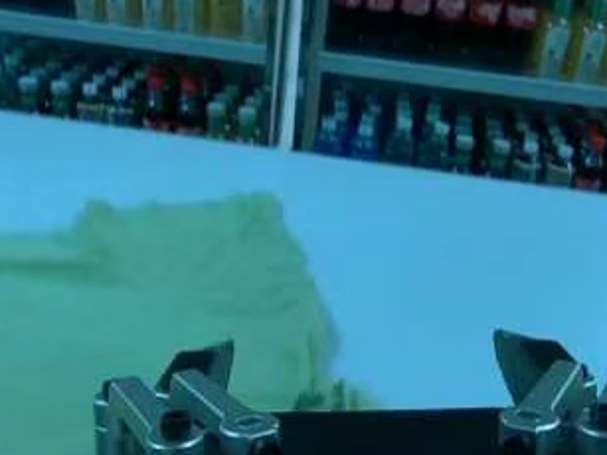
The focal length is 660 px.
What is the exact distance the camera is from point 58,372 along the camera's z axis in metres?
0.40

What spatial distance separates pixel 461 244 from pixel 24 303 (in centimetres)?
35.4

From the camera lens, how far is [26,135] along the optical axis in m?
0.71

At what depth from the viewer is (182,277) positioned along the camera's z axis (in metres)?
0.51

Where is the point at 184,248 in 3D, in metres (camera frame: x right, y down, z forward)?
(-0.095, 0.016, 0.542)

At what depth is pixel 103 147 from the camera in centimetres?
69.0

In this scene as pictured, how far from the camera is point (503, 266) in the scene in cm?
55.9

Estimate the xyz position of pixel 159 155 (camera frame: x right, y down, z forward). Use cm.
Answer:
(-14.8, -7.5, 69.0)

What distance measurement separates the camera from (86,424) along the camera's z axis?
0.37 metres

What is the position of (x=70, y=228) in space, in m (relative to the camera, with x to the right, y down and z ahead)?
(-0.191, 0.000, 0.557)

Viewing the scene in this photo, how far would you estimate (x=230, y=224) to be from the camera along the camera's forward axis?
57.0 cm

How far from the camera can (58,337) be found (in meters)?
0.43

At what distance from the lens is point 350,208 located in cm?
61.7
